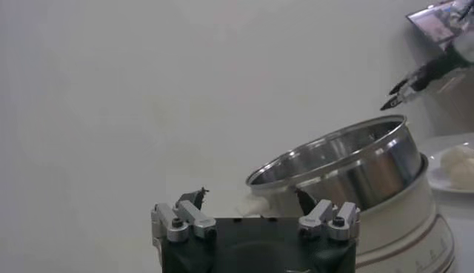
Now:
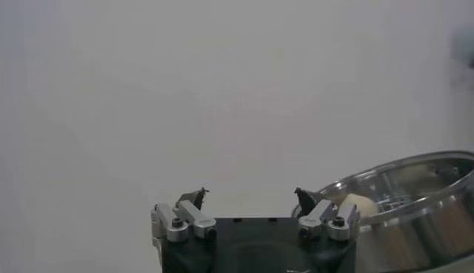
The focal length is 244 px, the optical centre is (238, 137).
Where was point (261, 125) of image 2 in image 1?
[220, 99]
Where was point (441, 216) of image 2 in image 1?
[372, 166]
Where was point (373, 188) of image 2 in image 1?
[323, 156]
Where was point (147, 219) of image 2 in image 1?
[103, 197]
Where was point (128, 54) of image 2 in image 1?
[72, 21]
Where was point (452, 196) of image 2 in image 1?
[380, 149]
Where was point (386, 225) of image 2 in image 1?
[327, 177]
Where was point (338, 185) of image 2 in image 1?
[292, 153]
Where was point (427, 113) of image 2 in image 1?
[373, 89]
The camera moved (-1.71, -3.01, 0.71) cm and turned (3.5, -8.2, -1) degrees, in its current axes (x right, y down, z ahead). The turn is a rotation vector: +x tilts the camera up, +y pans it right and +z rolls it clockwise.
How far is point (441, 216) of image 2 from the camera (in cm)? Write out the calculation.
In image 1: (372, 166)
Lens distortion: small
Without the rotation = (372, 166) rotated by (-3.5, 8.2, 1) degrees = (423, 188)
Shift in y = 188 - 216 = -28 px
Pixels from centre = 188 - 137 = 51 px
Depth = (focal length * move down - pixels from centre * move ahead) / shift = (244 * (-3.01) - 51 * 0.71) / (-28) = (-734.44 - 36.21) / (-28) = -770.65 / (-28) = 27.5 cm
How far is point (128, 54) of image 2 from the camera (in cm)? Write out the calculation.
In image 1: (72, 21)
Lens distortion: small
Without the rotation = (72, 21) rotated by (-3.5, 8.2, 1) degrees = (124, 45)
Shift in y = 45 - 54 = -9 px, too small to triangulate
Estimated depth ≈ 65.9 cm
